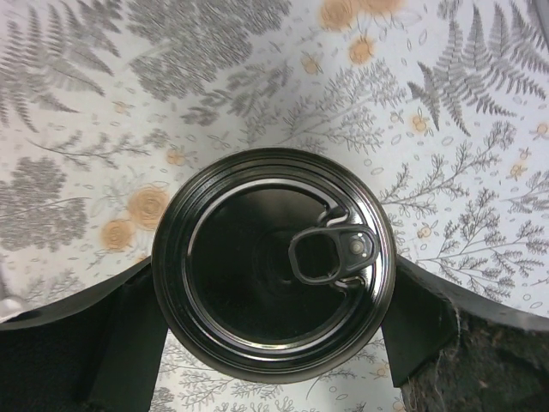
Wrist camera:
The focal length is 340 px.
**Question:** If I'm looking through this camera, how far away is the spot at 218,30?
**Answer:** 295 millimeters

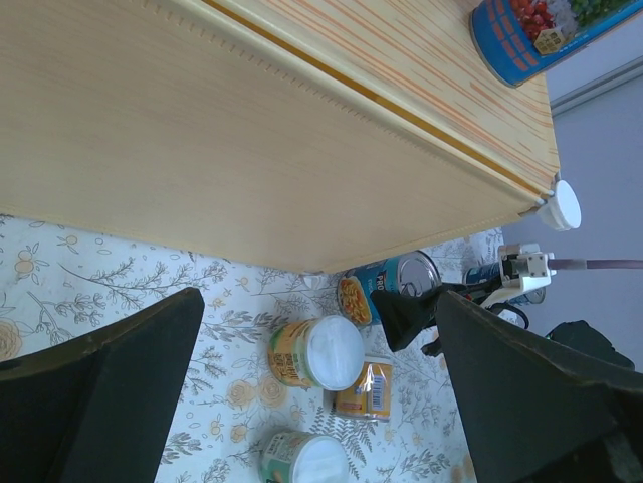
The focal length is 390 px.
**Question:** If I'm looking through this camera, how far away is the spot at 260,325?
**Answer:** 453 millimeters

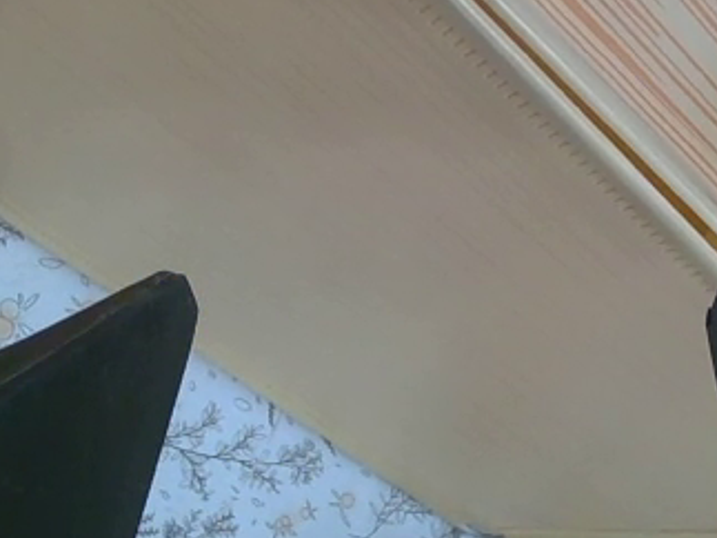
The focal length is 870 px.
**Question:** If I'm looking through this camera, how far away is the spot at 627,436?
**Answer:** 344 millimeters

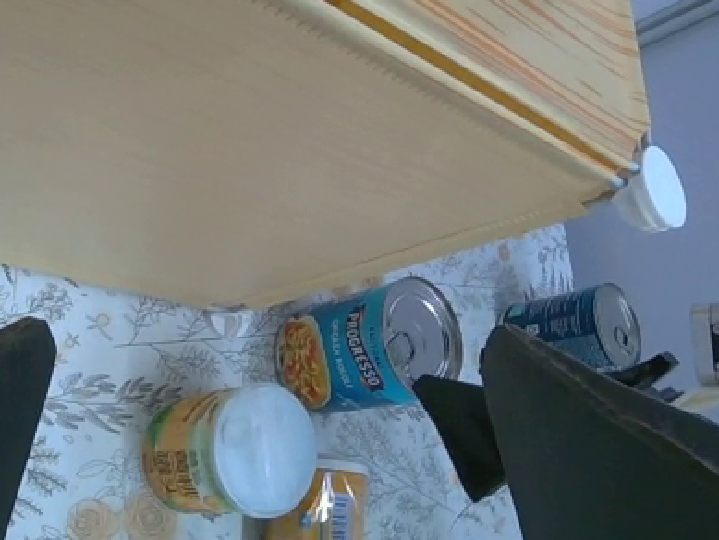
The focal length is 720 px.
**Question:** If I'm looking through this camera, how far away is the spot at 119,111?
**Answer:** 241 millimeters

